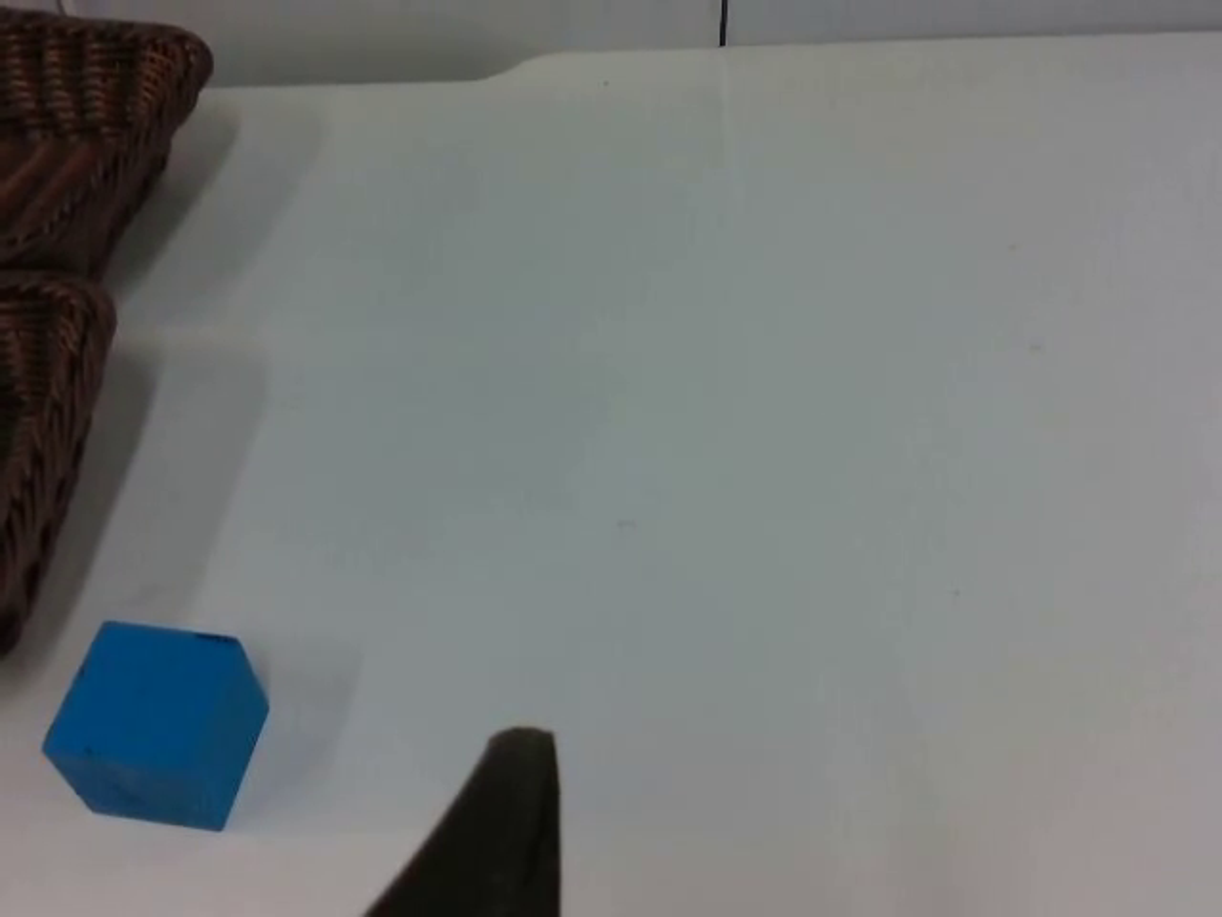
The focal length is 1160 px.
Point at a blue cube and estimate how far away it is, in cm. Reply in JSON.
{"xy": [155, 730], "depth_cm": 38.0}
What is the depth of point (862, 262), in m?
0.591
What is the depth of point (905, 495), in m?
0.495
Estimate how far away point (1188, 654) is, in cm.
44.3
